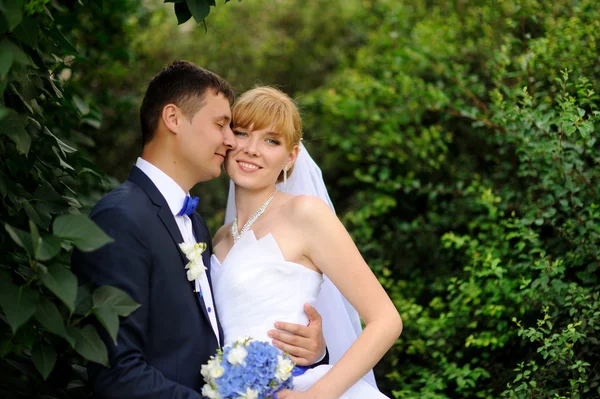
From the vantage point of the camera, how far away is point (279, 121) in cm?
317

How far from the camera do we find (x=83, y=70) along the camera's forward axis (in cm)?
633

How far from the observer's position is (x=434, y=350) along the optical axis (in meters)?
4.39

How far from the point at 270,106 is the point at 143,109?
57 centimetres

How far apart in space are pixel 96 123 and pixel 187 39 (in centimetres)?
416

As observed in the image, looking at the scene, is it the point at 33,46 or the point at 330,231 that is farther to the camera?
the point at 330,231

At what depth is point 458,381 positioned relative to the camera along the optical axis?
3.81m

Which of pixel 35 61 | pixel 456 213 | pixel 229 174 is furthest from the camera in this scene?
pixel 456 213

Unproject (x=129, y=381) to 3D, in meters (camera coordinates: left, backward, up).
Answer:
(0.57, -2.32, -0.61)

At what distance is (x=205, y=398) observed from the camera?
2500mm

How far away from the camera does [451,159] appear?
5.59m

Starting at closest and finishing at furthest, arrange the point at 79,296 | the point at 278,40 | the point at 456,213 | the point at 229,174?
the point at 79,296 < the point at 229,174 < the point at 456,213 < the point at 278,40

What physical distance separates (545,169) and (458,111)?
1.32 m

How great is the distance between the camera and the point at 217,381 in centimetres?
244

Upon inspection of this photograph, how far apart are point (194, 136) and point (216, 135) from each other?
12 cm

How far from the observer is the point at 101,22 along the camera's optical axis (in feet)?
20.0

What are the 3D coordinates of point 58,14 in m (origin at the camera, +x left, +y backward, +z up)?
(1.34, -3.81, 1.02)

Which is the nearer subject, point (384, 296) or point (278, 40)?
point (384, 296)

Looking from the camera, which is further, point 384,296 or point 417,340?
point 417,340

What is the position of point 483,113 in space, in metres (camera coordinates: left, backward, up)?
(-1.35, -5.06, 0.63)

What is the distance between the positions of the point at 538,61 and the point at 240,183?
2.51 m

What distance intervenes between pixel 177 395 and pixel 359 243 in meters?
3.22

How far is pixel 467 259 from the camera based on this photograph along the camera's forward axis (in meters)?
4.88
